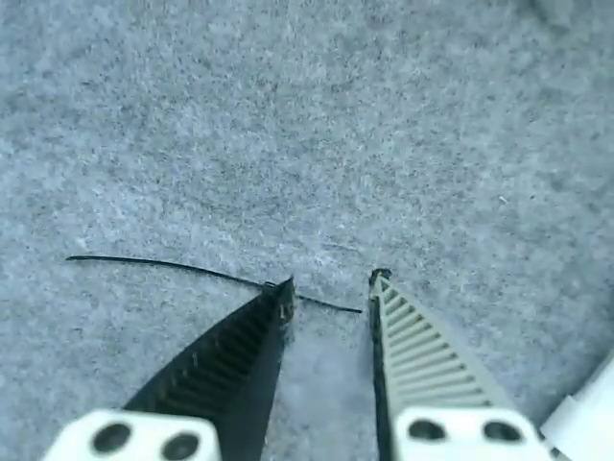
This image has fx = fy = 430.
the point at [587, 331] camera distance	15.5 cm
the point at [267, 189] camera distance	15.6 cm
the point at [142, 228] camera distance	16.1 cm
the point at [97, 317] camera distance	16.7 cm
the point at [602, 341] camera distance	15.6 cm
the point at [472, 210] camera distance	15.2 cm
